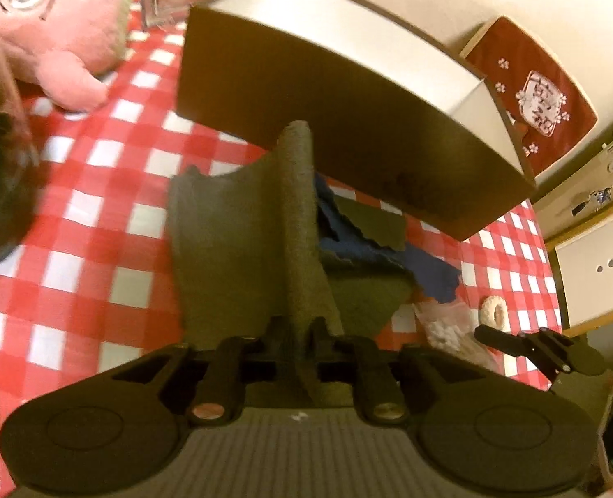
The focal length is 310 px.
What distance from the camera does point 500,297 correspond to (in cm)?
32.9

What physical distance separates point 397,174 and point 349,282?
0.380ft

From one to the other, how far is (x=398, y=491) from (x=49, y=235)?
9.98 inches

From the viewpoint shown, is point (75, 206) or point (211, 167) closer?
point (75, 206)

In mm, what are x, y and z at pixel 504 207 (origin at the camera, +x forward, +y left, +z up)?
(267, -203, 42)

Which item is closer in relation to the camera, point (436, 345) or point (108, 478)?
point (108, 478)

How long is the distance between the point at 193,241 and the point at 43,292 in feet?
0.402

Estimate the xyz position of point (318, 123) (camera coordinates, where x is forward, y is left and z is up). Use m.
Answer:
(0.243, -0.010, 0.105)

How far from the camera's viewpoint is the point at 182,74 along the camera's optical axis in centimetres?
21.9

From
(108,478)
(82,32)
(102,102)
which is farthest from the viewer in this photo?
(102,102)

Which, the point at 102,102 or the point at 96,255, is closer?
the point at 96,255

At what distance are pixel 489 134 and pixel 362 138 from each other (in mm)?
215

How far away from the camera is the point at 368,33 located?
35.7 centimetres

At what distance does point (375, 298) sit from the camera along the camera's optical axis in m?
0.232

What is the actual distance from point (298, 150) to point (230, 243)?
99 millimetres

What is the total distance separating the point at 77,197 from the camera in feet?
0.633

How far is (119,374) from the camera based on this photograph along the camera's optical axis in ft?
0.223

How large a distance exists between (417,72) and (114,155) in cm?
42.0

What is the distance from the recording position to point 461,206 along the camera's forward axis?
0.931 feet

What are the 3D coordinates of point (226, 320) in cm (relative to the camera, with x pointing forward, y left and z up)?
(19.6, 5.3, -4.7)

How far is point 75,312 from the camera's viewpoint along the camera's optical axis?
16.2 centimetres

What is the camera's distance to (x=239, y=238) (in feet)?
0.712

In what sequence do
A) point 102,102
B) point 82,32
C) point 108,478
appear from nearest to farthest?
point 108,478 < point 82,32 < point 102,102
